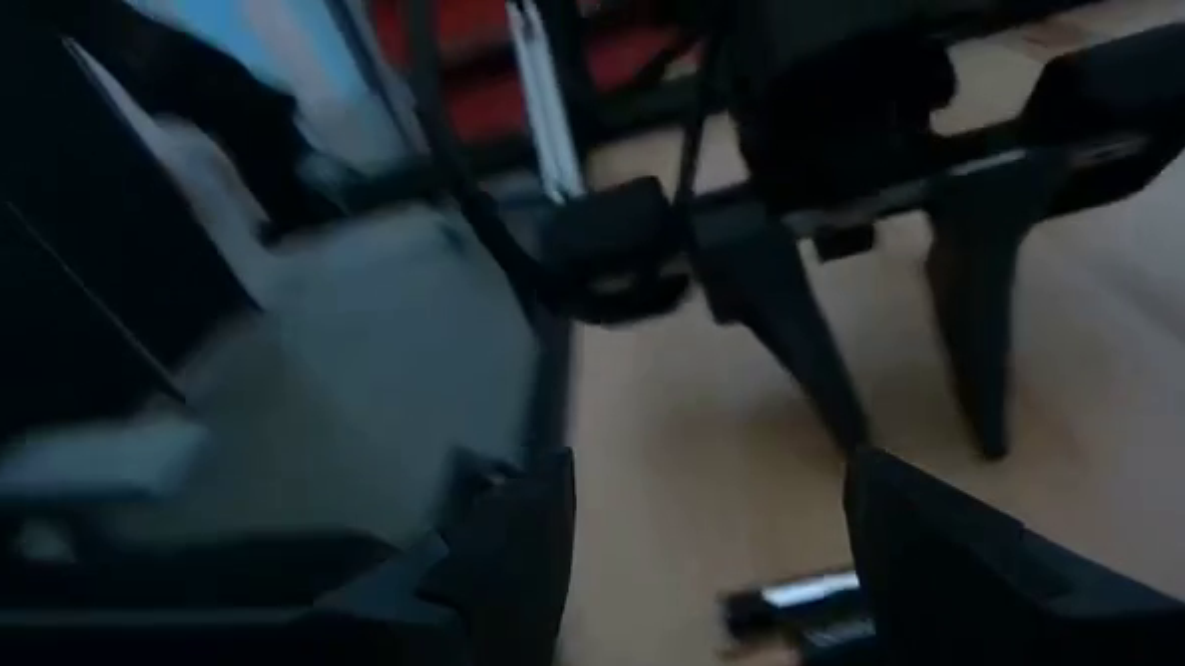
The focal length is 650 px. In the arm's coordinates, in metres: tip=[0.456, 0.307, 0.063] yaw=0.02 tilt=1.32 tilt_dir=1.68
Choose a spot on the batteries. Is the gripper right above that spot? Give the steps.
Batteries: at (804, 623)
Going straight down, the gripper lands at: (773, 653)
Offset right in the image: about 0.008 m
Offset up in the image: about 0.007 m
Image right, in the arm's axes = (cos(yaw), sin(yaw)) = (cos(0.02), sin(0.02)) = (1.000, 0.020)
Image up, in the arm's axes = (-sin(yaw), cos(yaw)) = (-0.020, 1.000)
Move = offset right * image right + offset up * image up = 0.008 * (1.000, 0.020) + 0.007 * (-0.020, 1.000) = (0.008, 0.007) m
Target = tip + move = (0.456, 0.307) + (0.008, 0.007) = (0.464, 0.314) m
Distance to move = sqrt(0.008^2 + 0.007^2) = 0.011 m
Lined up (within 0.02 m)? 0.011 < 0.02, so yes
